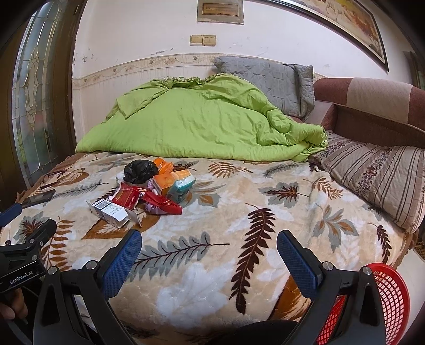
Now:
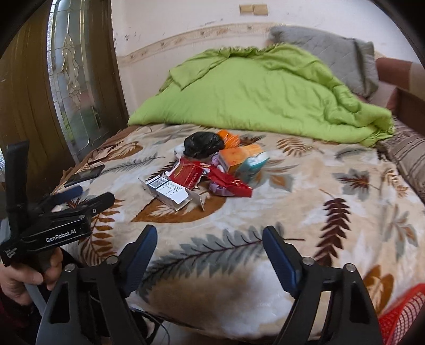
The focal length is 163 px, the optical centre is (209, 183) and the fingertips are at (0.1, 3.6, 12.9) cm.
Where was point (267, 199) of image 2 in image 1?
[195, 215]
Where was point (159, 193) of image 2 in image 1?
[104, 213]
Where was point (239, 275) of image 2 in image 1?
[174, 275]
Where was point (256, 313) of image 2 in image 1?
[195, 307]
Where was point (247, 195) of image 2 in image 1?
[178, 212]
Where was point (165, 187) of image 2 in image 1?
[108, 208]
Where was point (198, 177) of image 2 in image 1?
[135, 199]
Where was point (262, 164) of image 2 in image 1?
[189, 185]
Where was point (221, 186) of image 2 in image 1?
[154, 205]
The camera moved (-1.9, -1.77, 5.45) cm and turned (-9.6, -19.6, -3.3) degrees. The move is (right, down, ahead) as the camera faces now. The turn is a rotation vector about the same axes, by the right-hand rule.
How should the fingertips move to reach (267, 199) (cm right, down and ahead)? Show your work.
Match in image 1: (195, 215)
Lens distortion: too large to triangulate
Depth by eye ≈ 27.9 cm
Right of the camera ≈ 10.4 cm
Down from the camera ≈ 2.9 cm
Offset = (right, down, depth) − fingertips = (10.4, 2.9, 27.9) − (0.1, 3.6, 12.9) = (10.3, -0.7, 15.0) cm
Between the fingers? no
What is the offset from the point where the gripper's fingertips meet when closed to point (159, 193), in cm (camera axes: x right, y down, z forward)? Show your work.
Match in image 1: (104, 213)
Lens distortion: too large to triangulate
Depth by eye ≈ 27.3 cm
Right of the camera ≈ -8.6 cm
Down from the camera ≈ 1.8 cm
Offset = (right, down, depth) − fingertips = (-8.6, 1.8, 27.3) − (0.1, 3.6, 12.9) = (-8.7, -1.8, 14.4) cm
Between the fingers? no
